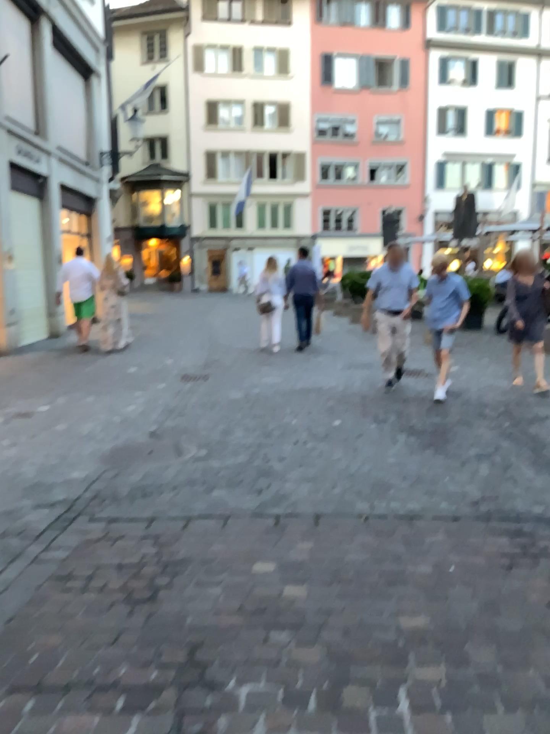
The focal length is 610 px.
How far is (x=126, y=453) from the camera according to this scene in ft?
14.7

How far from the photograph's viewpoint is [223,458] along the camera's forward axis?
4266mm

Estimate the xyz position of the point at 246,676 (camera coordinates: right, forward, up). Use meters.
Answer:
(-0.09, 1.95, -1.01)

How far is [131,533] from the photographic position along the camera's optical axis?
10.2 ft

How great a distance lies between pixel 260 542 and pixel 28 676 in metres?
1.18

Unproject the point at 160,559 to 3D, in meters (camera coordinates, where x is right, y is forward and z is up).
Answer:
(-0.52, 2.80, -0.91)

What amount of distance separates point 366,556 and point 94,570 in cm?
121

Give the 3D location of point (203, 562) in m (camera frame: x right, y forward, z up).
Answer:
(-0.31, 2.74, -0.91)

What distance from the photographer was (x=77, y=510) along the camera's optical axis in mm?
3459

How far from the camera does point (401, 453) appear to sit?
13.9 ft

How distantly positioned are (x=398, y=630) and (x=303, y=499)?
1341 mm

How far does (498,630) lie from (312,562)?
2.70 feet

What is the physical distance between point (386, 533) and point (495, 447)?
1.69m

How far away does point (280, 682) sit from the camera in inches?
75.4

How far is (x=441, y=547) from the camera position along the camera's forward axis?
2.82 m

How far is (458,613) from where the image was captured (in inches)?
89.4

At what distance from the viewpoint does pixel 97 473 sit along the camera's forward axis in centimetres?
408

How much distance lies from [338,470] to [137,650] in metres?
2.03
